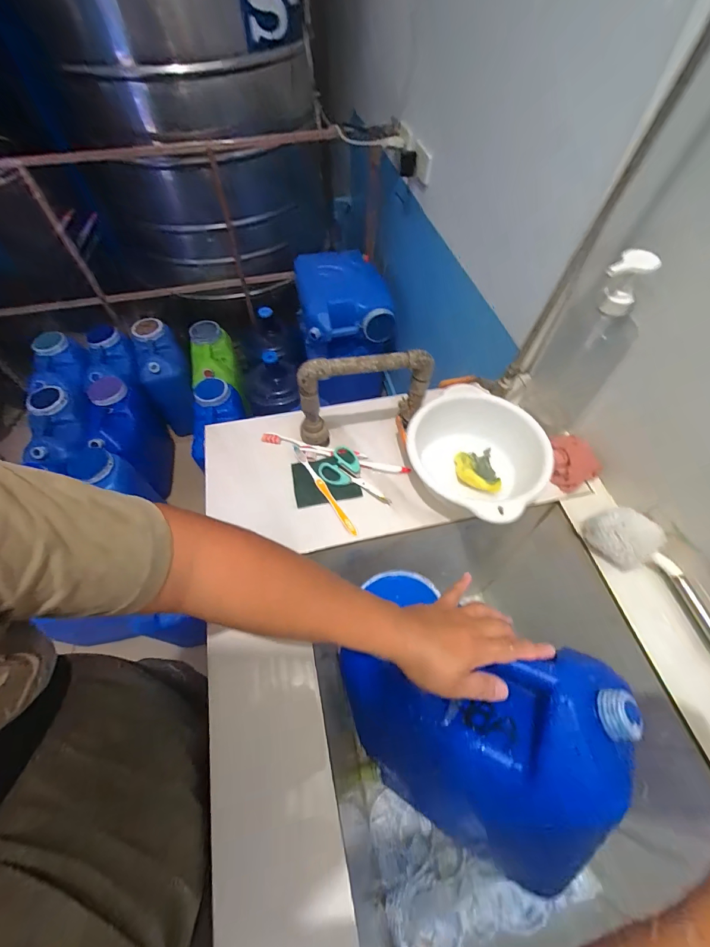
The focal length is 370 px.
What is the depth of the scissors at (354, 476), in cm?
58.3
